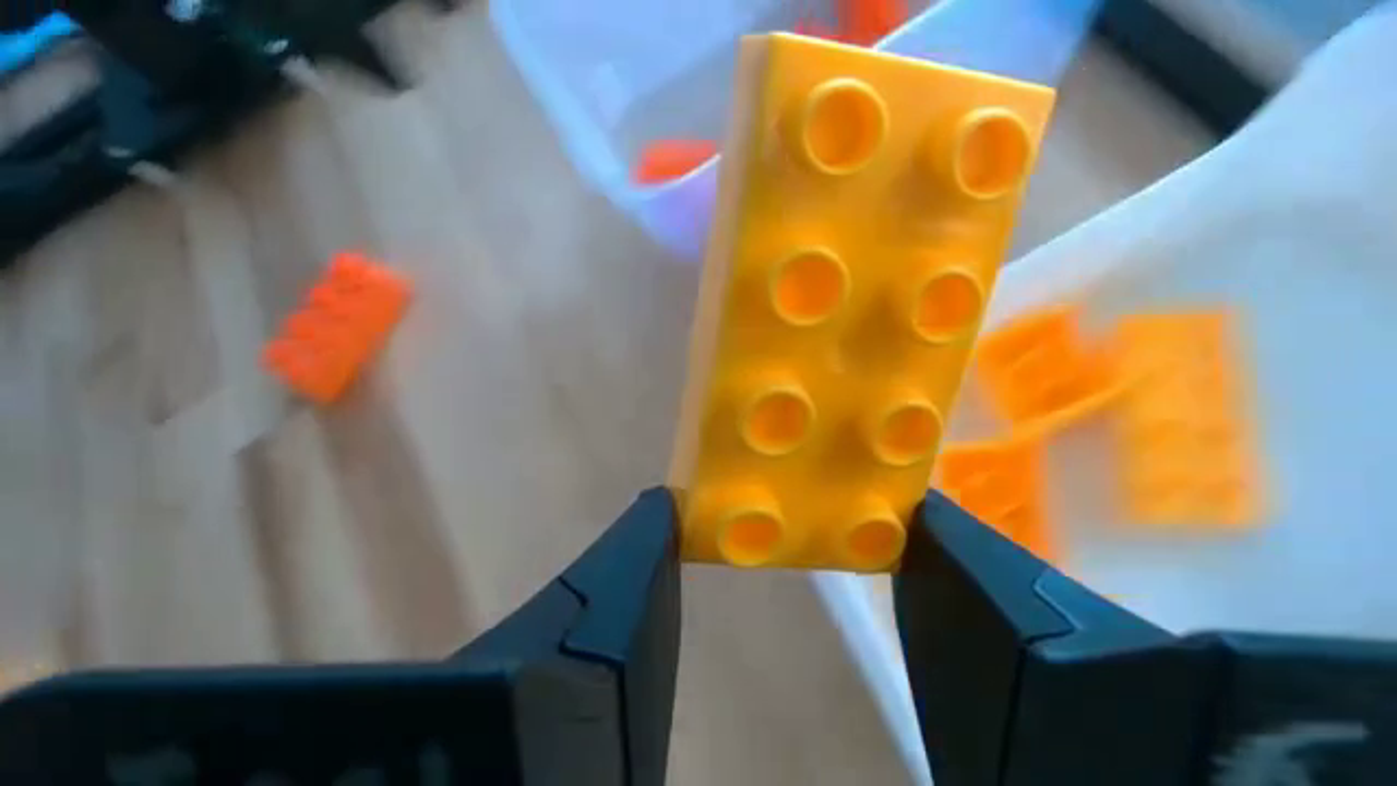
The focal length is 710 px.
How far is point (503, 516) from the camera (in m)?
0.283
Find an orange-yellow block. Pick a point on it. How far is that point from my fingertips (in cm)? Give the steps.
Where the fingertips would meet: pixel (781, 514), depth ≈ 10.9 cm
Orange-yellow block: pixel (880, 149), depth ≈ 7.3 cm
Forward = object depth - fingertip depth = 7.3 - 10.9 = -3.6 cm
Right of the fingertips ≈ 0.7 cm
Down from the fingertips ≈ -4.4 cm
Straight-line distance = √(forward² + right² + down²) = √((-3.6)² + 0.7² + (-4.4)²) = 5.7 cm
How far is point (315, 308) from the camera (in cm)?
32.4
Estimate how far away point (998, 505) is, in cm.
21.4
